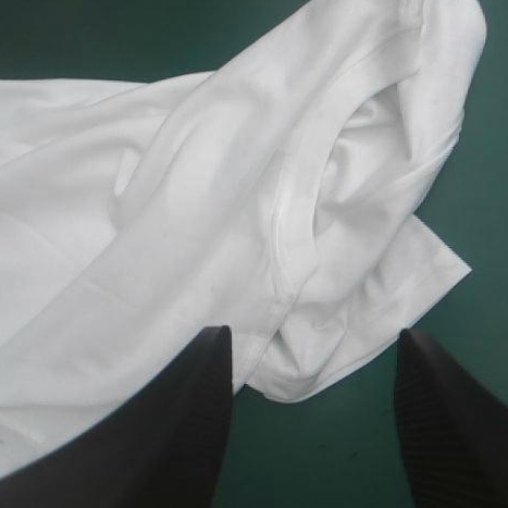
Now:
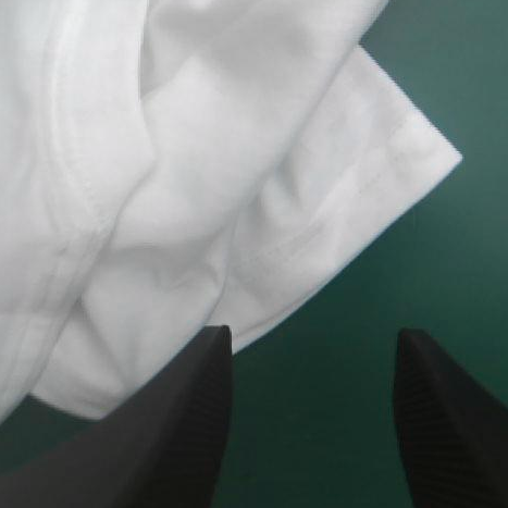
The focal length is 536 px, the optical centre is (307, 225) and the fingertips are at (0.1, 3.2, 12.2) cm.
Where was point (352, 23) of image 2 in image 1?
[410, 203]
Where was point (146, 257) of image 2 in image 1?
[310, 311]
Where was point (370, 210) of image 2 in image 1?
[423, 295]
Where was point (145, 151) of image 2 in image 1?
[315, 258]
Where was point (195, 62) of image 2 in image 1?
[337, 223]
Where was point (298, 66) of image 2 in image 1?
[386, 221]
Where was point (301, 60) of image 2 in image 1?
[388, 218]
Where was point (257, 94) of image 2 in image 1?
[365, 236]
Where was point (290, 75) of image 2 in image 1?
[380, 228]
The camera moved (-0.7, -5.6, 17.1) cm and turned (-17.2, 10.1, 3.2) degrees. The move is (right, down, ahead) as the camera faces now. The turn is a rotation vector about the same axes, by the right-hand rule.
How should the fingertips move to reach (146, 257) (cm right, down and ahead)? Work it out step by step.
Match in image 1: (310, 311)
Lens distortion: small
Without the rotation = (310, 311) rotated by (17.2, -10.1, -3.2) degrees = (214, 151)
Disparity in y = 151 - 257 = -106 px
Pixels from centre = 151 - 225 = -74 px
Depth = (focal length * move down - pixels from centre * move ahead) / disparity = (536 * (-5.6) - (-74) * 17.1) / (-106) = (-3001.6 - (-1265.4)) / (-106) = -1736.2 / (-106) = 16.4 cm
Right of the camera = (x - centre x) * depth / focal length = (146 - 307) * 16.4 / 536 = -4.9 cm
Down from the camera = (y - centre y) * depth / focal length = (257 - 225) * 16.4 / 536 = 1.0 cm
From the fingertips = (right, down, depth) - fingertips = (-4.9, 1.0, 16.4) - (0.1, 3.2, 12.2) = (-5.0, -2.2, 4.2) cm
Between the fingers? no
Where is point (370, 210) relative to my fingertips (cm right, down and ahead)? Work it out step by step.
Match in image 1: (423, 295)
Lens distortion: small
Without the rotation = (423, 295) rotated by (17.2, -10.1, -3.2) degrees = (326, 129)
Disparity in y = 129 - 210 = -81 px
Pixels from centre = 129 - 225 = -96 px
Depth = (focal length * move down - pixels from centre * move ahead) / disparity = (536 * (-5.6) - (-96) * 17.1) / (-81) = (-3001.6 - (-1641.6)) / (-81) = -1360 / (-81) = 16.8 cm
Right of the camera = (x - centre x) * depth / focal length = (370 - 307) * 16.8 / 536 = 2.0 cm
Down from the camera = (y - centre y) * depth / focal length = (210 - 225) * 16.8 / 536 = -0.5 cm
From the fingertips = (right, down, depth) - fingertips = (2.0, -0.5, 16.8) - (0.1, 3.2, 12.2) = (1.9, -3.7, 4.6) cm
Between the fingers? no
